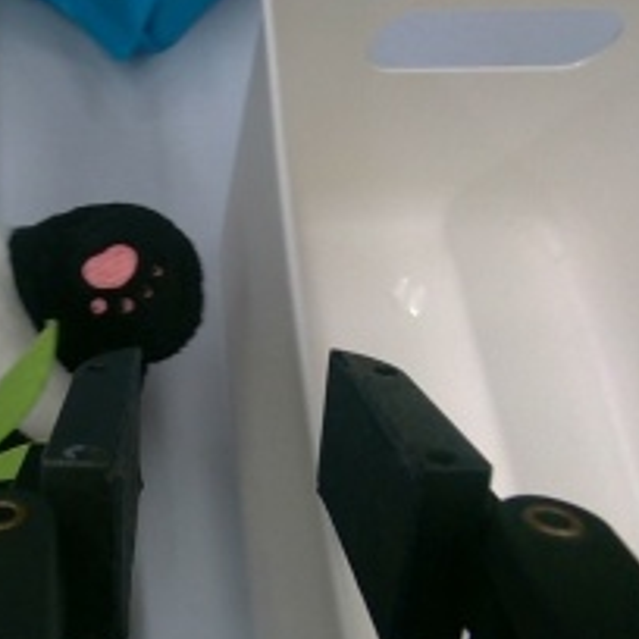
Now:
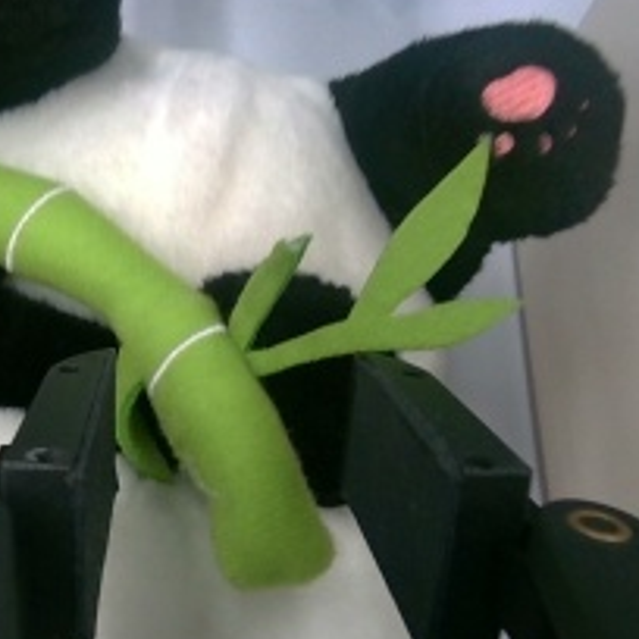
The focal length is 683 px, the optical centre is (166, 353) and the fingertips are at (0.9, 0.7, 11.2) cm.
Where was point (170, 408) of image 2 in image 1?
out of view
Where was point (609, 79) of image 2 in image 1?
[185, 245]
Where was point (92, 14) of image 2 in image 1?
out of view
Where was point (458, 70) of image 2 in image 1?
[67, 247]
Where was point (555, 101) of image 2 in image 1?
[136, 272]
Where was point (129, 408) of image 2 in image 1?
out of view
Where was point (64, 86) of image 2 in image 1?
out of view
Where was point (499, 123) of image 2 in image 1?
[94, 290]
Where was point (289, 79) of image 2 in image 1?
out of view
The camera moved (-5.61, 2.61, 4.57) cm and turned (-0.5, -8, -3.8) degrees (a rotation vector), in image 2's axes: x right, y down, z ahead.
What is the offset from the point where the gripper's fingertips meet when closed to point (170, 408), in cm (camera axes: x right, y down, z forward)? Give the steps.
In image 1: out of view, so can't triangulate
Estimated depth ≈ 11.5 cm
Right of the camera = (x - centre x) · depth / focal length = (170 - 166) · 11.5 / 683 = 0.1 cm
Down from the camera = (y - centre y) · depth / focal length = (408 - 353) · 11.5 / 683 = 0.9 cm
Offset = (right, down, depth) - fingertips = (0.1, 0.9, 11.5) - (0.9, 0.7, 11.2) = (-0.8, 0.2, 0.3) cm
Would closing now pinch that exact spot? yes
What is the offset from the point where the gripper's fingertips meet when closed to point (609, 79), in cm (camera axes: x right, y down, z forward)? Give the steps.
In image 1: (185, 245)
Lens distortion: small
Without the rotation = (185, 245) rotated by (0.5, 8, 3.8) degrees = (289, 242)
Shift in x = 289 - 609 = -320 px
Pixels from centre = 289 - 166 = 123 px
Depth = (focal length · move right - pixels from centre · move ahead) / shift = (683 · (-5.61) - 123 · 4.57) / (-320) = (-3831.63 - 562.11) / (-320) = -4393.74 / (-320) = 13.7 cm
Right of the camera ≈ 9.0 cm
Down from the camera ≈ -5.6 cm
Offset = (right, down, depth) - fingertips = (9.0, -5.6, 13.7) - (0.9, 0.7, 11.2) = (8.1, -6.3, 2.5) cm
Would closing now pinch that exact spot? no
